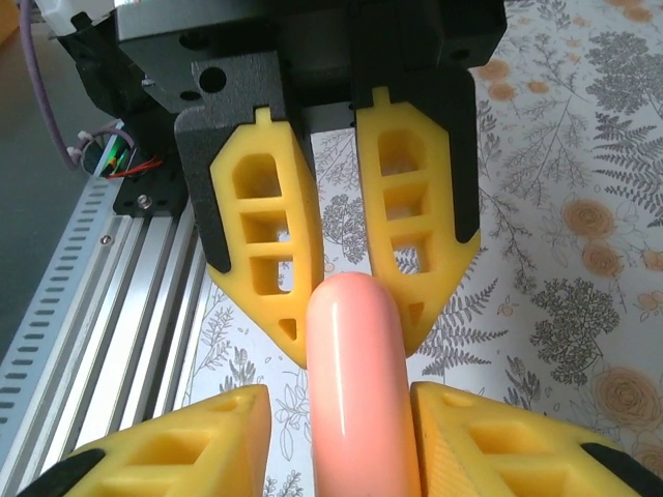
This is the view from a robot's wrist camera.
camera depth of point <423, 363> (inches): 11.5
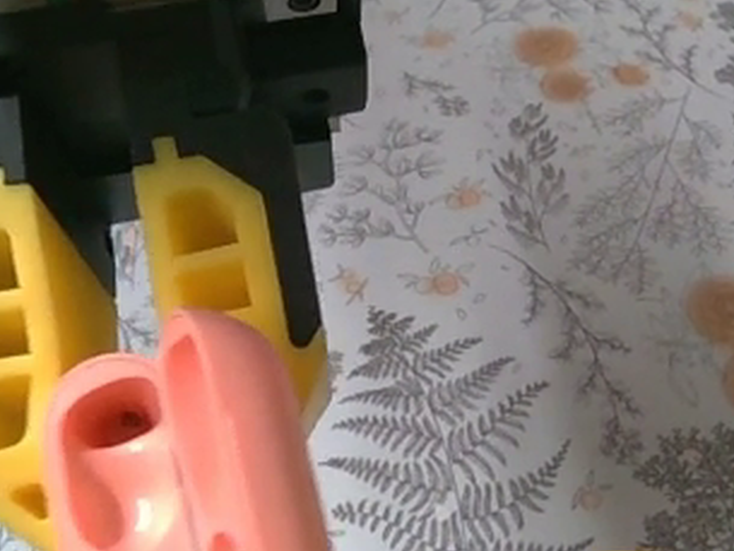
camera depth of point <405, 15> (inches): 23.4
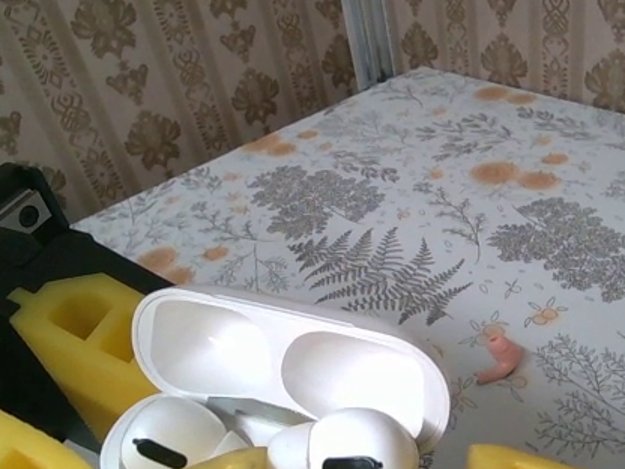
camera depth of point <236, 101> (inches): 29.8
